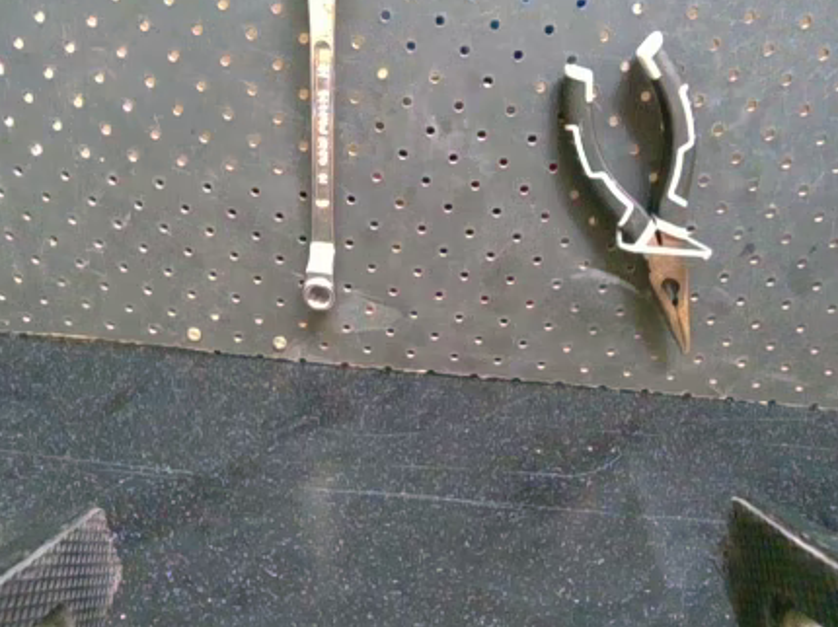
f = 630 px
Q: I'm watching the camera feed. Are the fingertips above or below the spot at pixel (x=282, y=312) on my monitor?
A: below
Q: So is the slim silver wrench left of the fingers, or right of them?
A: left
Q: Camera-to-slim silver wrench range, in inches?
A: 11.7in
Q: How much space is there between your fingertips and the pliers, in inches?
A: 10.5in
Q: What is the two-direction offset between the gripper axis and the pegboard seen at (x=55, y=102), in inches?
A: 7.7in left, 1.0in up
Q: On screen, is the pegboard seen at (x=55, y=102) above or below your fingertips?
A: above
